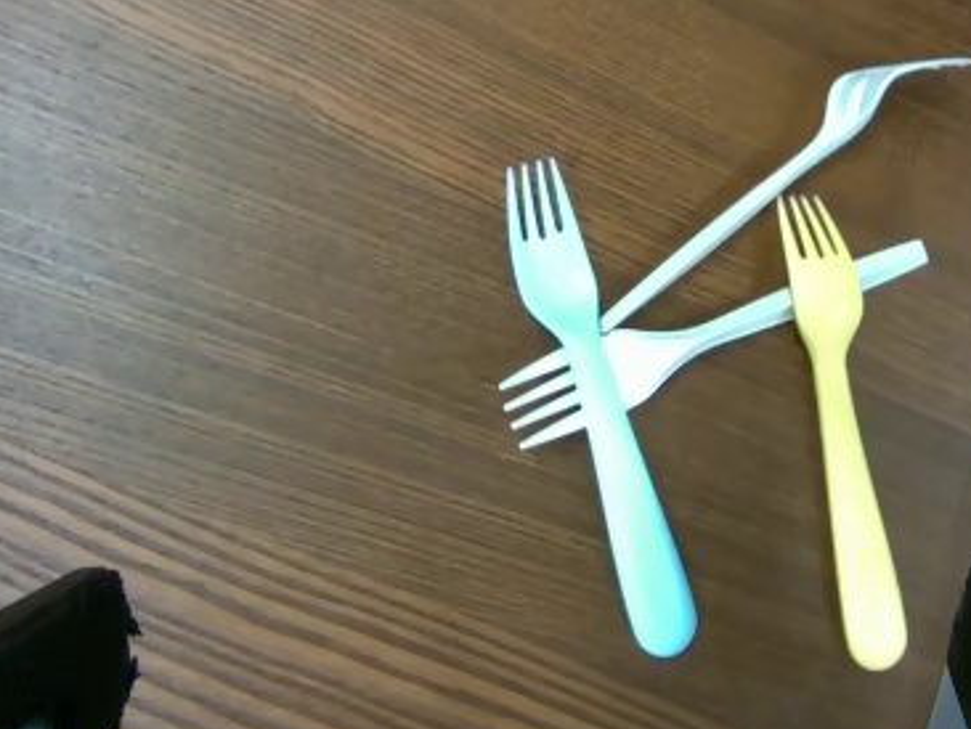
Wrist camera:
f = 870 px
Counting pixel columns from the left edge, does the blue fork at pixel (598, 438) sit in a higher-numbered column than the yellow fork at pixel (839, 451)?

No

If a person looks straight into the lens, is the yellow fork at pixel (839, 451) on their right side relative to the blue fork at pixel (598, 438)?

No

